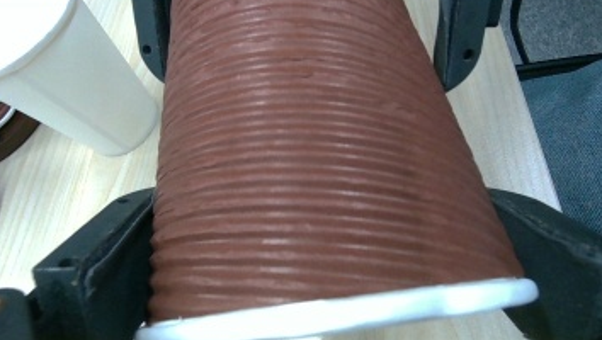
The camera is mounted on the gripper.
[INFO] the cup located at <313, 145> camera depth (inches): 2.5
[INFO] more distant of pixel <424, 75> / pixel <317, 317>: pixel <424, 75>
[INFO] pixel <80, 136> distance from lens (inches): 8.7
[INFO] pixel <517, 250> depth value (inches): 3.0
